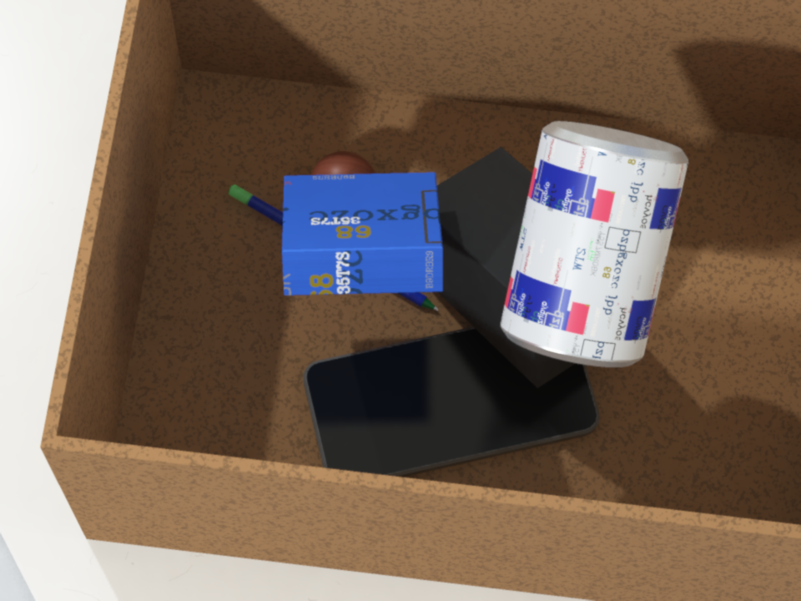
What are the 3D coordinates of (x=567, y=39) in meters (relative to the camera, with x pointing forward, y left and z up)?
(1.132, -0.094, 0.146)

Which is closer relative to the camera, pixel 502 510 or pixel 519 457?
pixel 502 510

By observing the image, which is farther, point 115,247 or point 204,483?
point 115,247

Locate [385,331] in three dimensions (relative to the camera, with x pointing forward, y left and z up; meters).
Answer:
(1.161, 0.009, -0.018)

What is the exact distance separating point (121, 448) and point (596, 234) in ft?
0.819

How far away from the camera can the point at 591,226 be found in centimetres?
97.9

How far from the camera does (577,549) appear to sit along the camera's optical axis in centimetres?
101.4

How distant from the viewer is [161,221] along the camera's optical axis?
118.4 centimetres

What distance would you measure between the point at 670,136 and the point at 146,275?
0.322 meters

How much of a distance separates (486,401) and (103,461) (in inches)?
10.10

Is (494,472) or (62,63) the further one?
(62,63)

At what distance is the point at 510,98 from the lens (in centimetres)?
120.6

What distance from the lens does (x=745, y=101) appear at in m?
1.174

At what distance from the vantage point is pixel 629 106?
1.197 metres

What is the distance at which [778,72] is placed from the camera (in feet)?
3.732

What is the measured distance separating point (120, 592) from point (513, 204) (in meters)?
0.302

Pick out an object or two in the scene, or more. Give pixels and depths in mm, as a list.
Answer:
- can (593, 244): 980 mm

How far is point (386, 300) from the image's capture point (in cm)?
116.8
